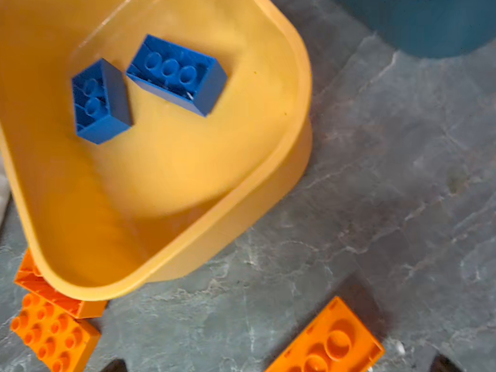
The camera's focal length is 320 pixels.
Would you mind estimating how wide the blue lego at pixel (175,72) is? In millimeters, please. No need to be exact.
around 35 mm
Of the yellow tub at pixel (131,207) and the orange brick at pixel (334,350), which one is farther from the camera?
the yellow tub
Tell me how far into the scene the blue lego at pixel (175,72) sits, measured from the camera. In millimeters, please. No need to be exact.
around 213 mm
